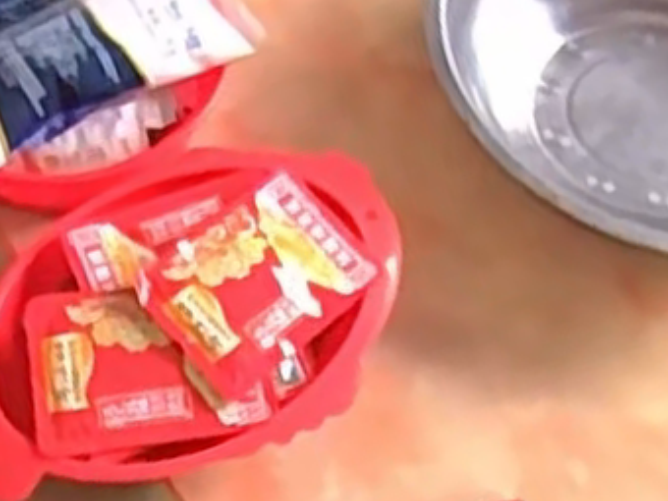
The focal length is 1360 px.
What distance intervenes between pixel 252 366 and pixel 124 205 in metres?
0.10

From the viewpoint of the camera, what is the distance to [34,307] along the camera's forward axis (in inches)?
23.33

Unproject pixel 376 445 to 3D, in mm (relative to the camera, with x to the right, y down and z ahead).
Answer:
(19, 88, 622)

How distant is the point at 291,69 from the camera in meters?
0.76

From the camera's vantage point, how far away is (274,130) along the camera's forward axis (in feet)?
2.43

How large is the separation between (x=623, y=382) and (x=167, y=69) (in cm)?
26.9

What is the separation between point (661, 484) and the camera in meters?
0.63

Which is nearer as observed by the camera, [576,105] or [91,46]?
[91,46]

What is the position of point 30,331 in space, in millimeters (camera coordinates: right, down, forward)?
(-131, 34, 587)

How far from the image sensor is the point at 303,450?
61.4 centimetres

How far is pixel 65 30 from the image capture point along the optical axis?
65.5 cm

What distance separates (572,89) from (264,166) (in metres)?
0.20

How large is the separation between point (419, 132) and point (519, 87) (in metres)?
0.06

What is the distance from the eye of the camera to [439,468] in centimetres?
62.2

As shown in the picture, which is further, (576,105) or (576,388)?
(576,105)

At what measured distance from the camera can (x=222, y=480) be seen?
23.70 inches

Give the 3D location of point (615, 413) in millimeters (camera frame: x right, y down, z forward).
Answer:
(134, 77, 649)

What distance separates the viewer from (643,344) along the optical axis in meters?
0.67

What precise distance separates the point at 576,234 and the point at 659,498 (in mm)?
142

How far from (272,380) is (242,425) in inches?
0.94

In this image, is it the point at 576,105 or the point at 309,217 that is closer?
the point at 309,217
